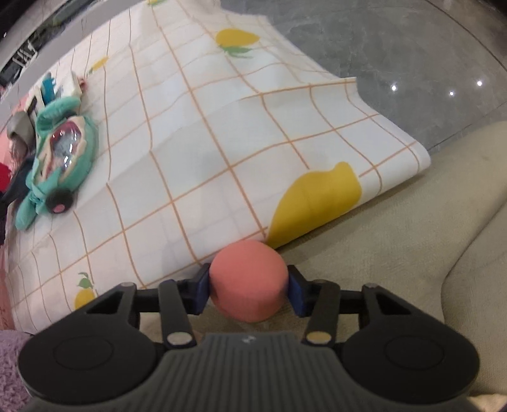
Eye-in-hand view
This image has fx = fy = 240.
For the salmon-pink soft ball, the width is 3.9 cm.
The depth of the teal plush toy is 19.2 cm.
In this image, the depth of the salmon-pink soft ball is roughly 11.1 cm.
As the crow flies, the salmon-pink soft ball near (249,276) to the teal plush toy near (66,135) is 24.8 cm.
